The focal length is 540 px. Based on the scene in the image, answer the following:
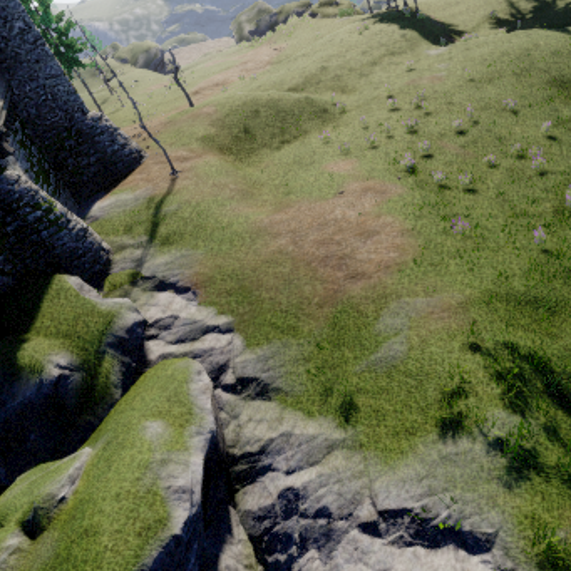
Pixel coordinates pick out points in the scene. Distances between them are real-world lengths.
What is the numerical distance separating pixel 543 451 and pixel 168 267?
15920 mm

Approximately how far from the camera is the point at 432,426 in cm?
1294

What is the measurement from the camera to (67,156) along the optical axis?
30230 mm

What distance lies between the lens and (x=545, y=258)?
17.7m

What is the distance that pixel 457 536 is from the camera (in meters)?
10.7

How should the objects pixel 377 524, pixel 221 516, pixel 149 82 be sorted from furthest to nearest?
pixel 149 82 → pixel 221 516 → pixel 377 524

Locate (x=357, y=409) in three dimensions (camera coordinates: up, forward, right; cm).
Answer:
(-334, 1481, 203)

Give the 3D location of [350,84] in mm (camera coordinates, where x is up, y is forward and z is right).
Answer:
(13981, 35910, 4589)

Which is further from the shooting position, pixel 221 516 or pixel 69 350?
pixel 69 350

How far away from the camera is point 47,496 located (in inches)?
557

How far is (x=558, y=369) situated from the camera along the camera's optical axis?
1372cm

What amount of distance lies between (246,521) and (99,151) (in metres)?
22.5

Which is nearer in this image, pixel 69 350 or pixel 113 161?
pixel 69 350

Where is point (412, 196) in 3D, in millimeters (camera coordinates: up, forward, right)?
(3724, 21617, 5343)

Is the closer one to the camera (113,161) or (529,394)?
(529,394)

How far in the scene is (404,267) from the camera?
17.5 metres

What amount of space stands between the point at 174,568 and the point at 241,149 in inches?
924

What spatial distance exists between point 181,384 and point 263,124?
64.6 ft

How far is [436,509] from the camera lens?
1139 centimetres

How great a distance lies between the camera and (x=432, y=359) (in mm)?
14304

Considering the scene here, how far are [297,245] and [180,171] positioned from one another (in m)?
10.5

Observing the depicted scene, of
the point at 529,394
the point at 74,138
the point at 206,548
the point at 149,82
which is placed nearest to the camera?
the point at 529,394

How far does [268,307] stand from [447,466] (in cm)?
922
